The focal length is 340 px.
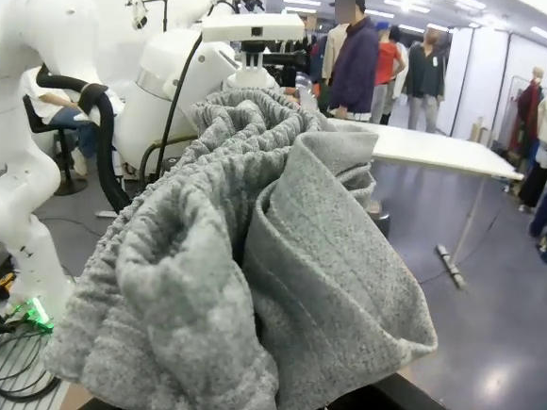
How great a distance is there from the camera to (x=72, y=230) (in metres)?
2.254

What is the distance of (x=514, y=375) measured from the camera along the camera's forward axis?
134.2 centimetres

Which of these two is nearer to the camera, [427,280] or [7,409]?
[7,409]

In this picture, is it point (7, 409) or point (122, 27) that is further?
point (122, 27)

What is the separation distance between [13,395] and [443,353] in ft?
5.994

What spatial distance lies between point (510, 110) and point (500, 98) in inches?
11.63

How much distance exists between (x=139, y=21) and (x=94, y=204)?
1535 millimetres

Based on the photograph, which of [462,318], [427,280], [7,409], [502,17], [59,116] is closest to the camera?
[7,409]

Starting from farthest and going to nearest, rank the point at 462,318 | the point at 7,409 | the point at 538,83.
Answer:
1. the point at 538,83
2. the point at 462,318
3. the point at 7,409

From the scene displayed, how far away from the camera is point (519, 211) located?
3.092 metres

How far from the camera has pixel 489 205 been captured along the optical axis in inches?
123.72

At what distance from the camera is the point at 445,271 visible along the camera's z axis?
2146 millimetres

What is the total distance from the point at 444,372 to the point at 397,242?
1.173 meters

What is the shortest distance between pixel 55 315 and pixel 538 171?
4.075 meters

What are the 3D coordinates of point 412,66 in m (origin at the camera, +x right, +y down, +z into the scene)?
(1.706, -1.707, 3.725)

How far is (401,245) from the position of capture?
2.405 meters

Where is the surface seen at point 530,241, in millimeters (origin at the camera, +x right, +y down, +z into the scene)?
(2420, 318, 2558)

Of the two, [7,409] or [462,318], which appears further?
[462,318]

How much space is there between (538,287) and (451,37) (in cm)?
473.9

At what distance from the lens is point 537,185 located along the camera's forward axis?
115.27 inches

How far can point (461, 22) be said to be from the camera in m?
4.557

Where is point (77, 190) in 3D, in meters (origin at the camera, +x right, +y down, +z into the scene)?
(-1.790, -0.144, 2.781)

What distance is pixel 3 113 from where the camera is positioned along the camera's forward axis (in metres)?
0.514
